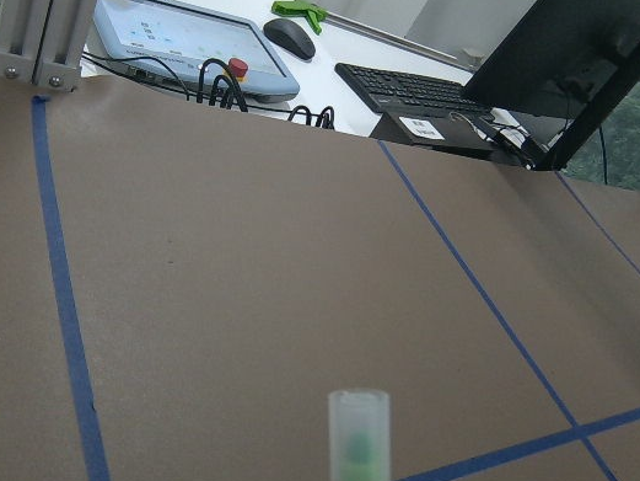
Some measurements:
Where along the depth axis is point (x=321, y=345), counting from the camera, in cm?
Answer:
Estimated at 42.1 cm.
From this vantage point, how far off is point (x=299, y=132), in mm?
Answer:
Estimated at 635 mm.
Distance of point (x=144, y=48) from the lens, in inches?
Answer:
That's 29.7 in.
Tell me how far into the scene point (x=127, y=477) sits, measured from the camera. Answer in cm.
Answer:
It's 29.0 cm away.
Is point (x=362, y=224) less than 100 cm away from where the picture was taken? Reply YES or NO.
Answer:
YES
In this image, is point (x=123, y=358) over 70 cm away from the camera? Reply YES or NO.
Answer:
NO
